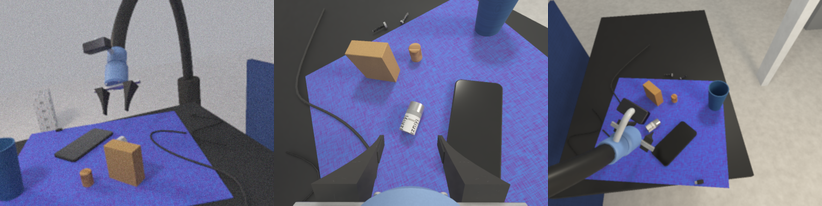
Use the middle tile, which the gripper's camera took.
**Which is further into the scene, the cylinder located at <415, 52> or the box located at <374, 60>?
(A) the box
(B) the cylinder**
(B) the cylinder

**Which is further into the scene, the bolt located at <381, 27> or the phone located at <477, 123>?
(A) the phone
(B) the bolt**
(B) the bolt

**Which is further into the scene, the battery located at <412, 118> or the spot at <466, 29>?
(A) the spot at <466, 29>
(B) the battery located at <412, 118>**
(A) the spot at <466, 29>

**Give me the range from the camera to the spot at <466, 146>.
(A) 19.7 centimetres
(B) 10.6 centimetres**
(A) 19.7 centimetres

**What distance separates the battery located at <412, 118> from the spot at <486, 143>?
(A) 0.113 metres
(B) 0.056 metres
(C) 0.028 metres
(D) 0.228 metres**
(A) 0.113 metres

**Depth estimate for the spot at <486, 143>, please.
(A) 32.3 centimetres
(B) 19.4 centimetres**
(B) 19.4 centimetres

